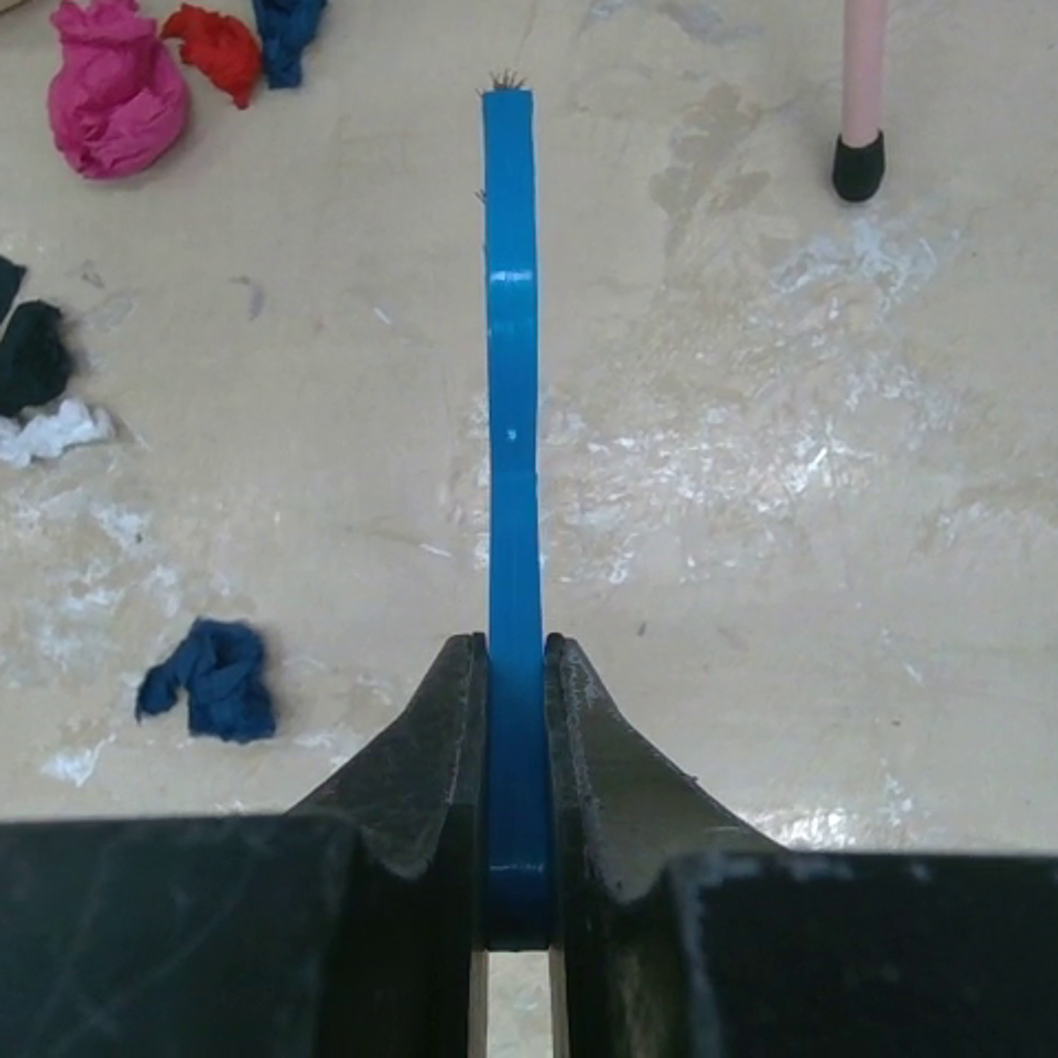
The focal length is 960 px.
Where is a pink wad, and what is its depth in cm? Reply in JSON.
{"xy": [115, 89], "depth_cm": 37.6}
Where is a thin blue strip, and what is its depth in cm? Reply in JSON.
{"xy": [505, 164], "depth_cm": 14.9}
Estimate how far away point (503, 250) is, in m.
0.14
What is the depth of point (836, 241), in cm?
38.6
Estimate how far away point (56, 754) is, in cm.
39.6
